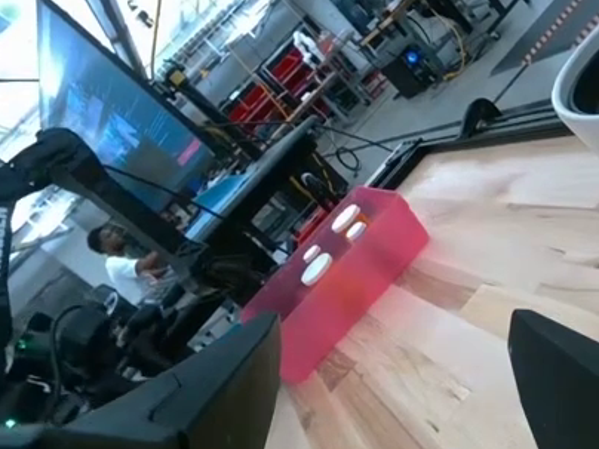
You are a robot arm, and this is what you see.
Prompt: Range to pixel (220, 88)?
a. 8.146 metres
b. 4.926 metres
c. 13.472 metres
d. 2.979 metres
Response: b

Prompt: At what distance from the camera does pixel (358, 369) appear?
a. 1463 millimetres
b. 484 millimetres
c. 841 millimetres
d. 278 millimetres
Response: b

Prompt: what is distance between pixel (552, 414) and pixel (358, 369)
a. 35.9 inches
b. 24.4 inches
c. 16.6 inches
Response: c

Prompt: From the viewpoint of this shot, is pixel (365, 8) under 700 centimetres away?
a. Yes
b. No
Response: a

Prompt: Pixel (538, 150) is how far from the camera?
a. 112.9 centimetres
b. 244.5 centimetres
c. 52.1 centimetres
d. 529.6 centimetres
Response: c

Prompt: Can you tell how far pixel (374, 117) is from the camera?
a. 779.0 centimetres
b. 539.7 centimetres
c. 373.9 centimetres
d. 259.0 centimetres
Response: b

